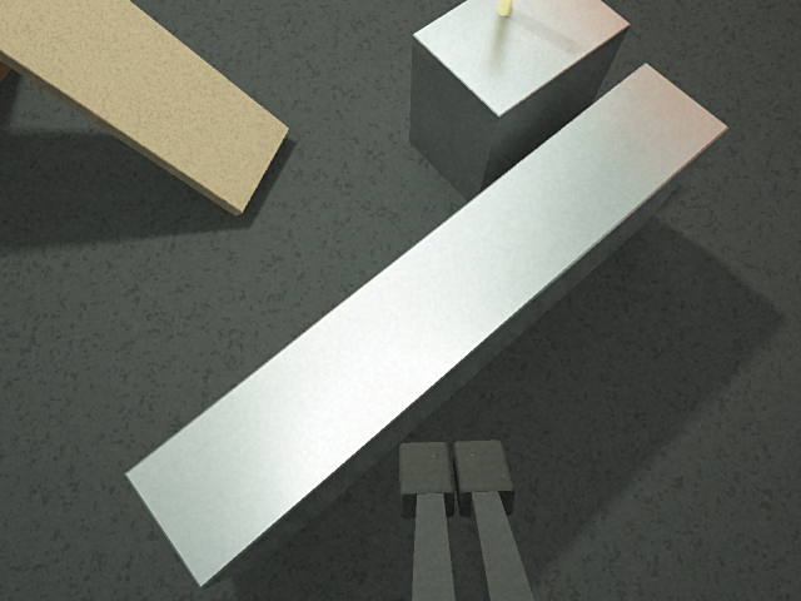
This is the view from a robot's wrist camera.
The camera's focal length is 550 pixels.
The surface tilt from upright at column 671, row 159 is 90°.
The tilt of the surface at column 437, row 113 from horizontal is 90°.
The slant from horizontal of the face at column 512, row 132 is 90°.
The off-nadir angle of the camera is 20°.
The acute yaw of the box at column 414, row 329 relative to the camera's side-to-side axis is 41°.
